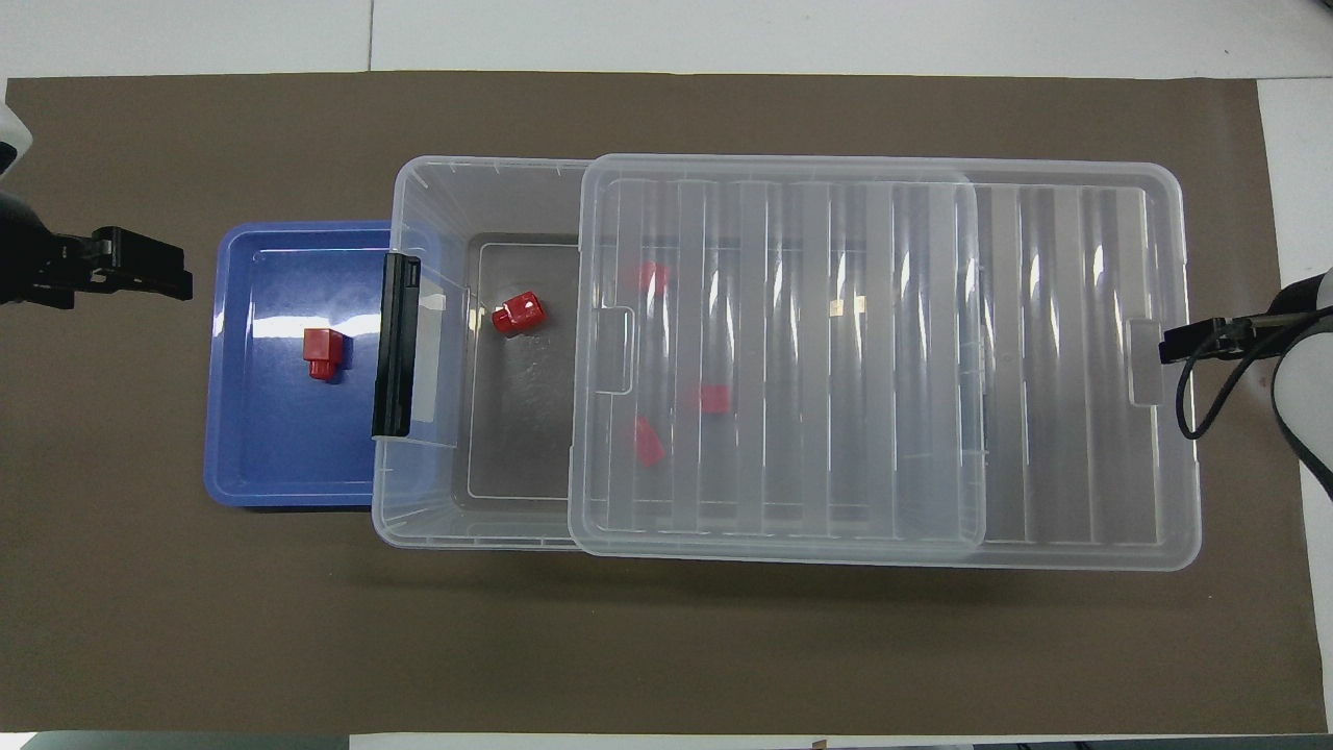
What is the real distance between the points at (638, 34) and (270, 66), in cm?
47.1
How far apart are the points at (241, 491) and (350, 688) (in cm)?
25.8
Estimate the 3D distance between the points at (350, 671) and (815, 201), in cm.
72.5
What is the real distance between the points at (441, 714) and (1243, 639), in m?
0.923
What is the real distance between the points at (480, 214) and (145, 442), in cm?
48.1
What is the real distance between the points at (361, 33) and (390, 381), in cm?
51.3
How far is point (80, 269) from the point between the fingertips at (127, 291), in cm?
10.2
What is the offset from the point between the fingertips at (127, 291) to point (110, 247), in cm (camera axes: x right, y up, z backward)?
6.4, 1.5, 9.9
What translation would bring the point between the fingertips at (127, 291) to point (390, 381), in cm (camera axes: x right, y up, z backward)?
14.4, -7.0, -14.2
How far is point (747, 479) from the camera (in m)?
0.673
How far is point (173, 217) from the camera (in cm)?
88.2
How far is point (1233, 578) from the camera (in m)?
0.832
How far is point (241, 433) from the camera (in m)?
0.843
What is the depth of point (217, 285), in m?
0.845
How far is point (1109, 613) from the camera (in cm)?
82.5
